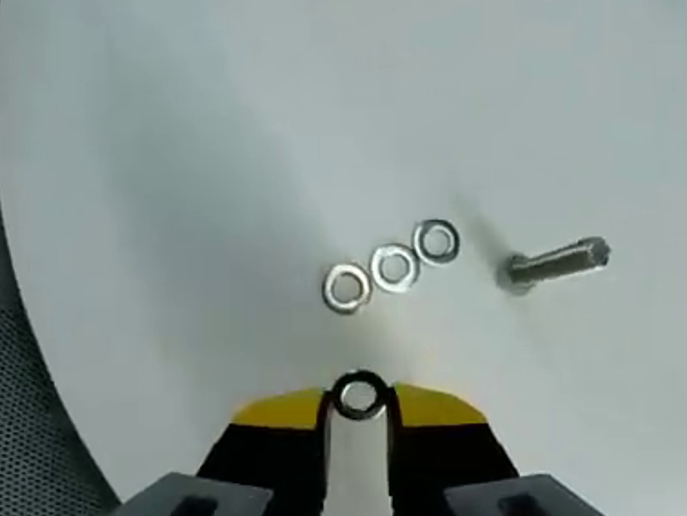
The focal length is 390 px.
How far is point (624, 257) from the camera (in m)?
0.149
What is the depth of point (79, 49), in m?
0.178
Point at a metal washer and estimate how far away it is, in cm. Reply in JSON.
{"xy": [346, 306], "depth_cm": 14.5}
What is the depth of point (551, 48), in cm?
17.7
